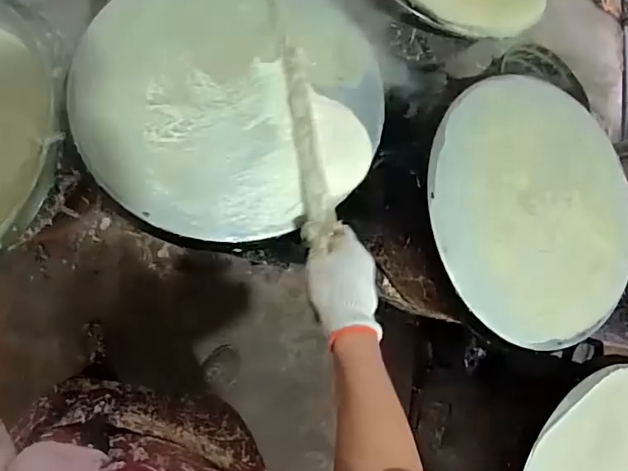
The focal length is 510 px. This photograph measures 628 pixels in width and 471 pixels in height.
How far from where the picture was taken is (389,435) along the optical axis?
46.1 centimetres

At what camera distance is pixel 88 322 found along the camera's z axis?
1.228 metres

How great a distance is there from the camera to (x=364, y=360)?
48.7 centimetres

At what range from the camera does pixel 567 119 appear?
27.00 inches

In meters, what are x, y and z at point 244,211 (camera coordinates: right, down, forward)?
(-0.081, -0.029, 0.600)

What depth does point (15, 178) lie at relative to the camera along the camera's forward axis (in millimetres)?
672

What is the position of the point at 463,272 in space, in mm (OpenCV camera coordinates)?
(197, 41, 652)

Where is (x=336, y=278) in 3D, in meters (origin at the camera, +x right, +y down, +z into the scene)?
(0.023, 0.044, 0.521)

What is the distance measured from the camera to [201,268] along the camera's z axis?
4.382 ft

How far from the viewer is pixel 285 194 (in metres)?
0.609

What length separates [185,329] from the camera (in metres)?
1.336

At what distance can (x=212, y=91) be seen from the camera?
594mm
